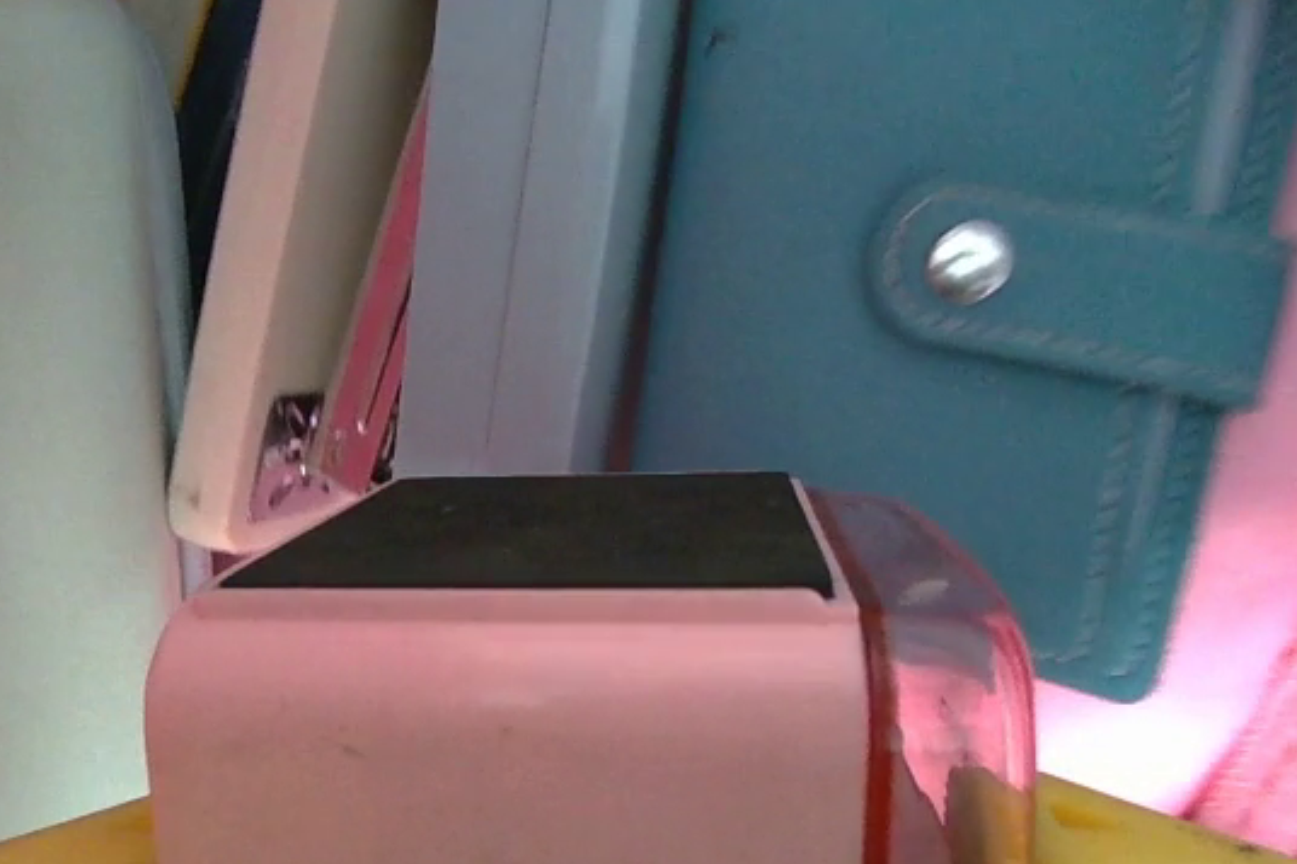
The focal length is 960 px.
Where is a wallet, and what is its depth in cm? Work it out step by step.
Location: (978, 272)
Endpoints: (668, 216), (1284, 302)
Apparent size = sqrt((1284 - 668)^2 + (302 - 216)^2) = 622 px
Actual size ≈ 7.7 cm
Depth = focal length * actual size / apparent size = 960 * 7.7 / 622 = 11.9 cm
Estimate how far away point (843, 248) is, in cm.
12.6
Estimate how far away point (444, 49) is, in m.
0.126
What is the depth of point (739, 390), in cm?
13.2
